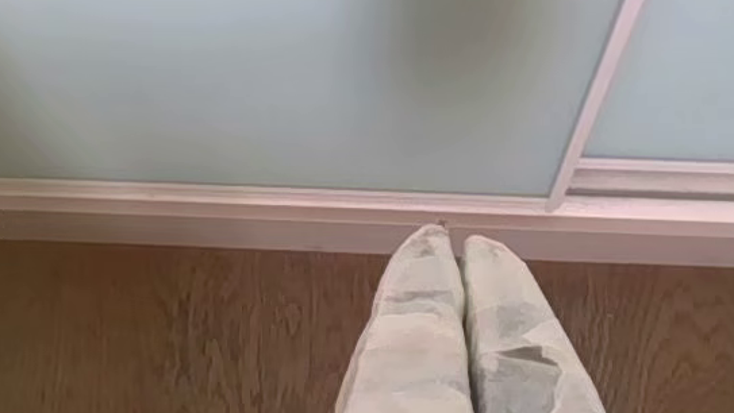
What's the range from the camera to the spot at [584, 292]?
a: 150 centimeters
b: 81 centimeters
b
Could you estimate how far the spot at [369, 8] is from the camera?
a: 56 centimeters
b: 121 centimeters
a
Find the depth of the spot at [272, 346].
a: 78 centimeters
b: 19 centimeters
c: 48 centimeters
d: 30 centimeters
a
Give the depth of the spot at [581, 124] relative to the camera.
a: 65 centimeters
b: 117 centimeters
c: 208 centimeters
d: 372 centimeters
a
